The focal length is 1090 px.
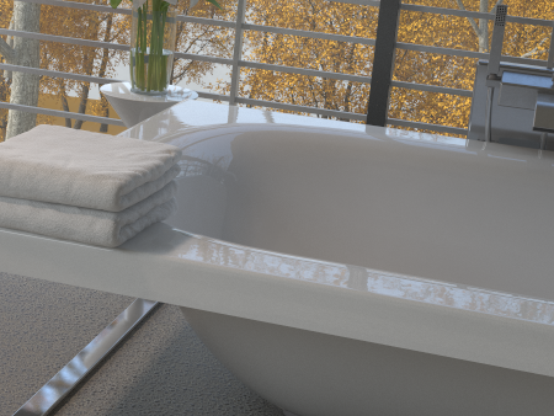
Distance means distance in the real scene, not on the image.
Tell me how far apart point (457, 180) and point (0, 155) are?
1.35 m

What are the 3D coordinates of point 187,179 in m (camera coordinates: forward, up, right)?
(2.66, 0.07, -0.22)

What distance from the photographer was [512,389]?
6.76 feet

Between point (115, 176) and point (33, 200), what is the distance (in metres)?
0.17

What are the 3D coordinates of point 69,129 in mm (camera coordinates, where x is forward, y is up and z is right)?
(2147, 155, -411)

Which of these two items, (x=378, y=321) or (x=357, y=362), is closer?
(x=378, y=321)

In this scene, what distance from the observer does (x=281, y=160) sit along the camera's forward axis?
9.56 ft

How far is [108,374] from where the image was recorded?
8.41ft

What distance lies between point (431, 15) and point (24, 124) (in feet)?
126

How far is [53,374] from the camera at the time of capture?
8.31 feet

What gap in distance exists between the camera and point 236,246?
1969 millimetres

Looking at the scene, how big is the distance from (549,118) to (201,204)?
0.91m

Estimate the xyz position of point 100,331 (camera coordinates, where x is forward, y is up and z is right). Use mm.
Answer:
(2789, -313, -449)

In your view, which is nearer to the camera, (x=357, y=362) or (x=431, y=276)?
(x=357, y=362)

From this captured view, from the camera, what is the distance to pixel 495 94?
9.94 ft

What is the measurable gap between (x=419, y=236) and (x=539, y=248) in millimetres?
306

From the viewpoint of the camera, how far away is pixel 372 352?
210cm

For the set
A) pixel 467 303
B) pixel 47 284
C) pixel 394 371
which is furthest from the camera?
pixel 47 284

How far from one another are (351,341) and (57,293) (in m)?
1.17

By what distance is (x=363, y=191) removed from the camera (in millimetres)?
2919

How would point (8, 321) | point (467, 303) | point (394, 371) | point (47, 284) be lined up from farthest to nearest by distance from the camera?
point (47, 284) > point (8, 321) > point (394, 371) > point (467, 303)

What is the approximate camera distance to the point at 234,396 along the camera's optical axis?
99.2 inches
